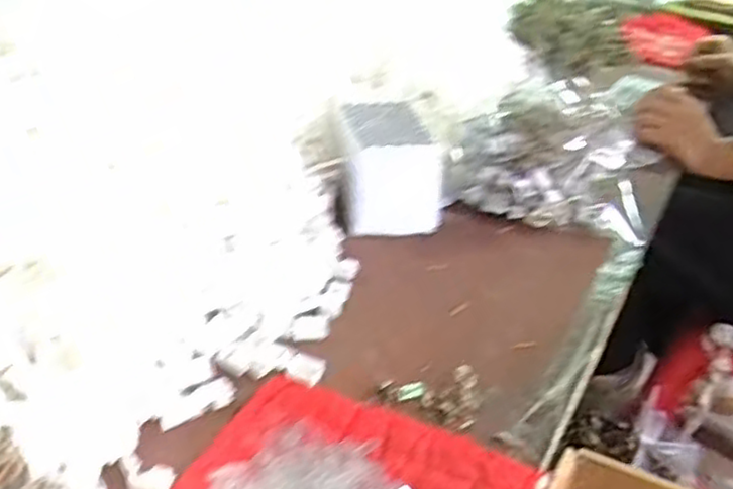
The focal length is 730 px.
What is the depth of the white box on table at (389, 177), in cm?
80.5
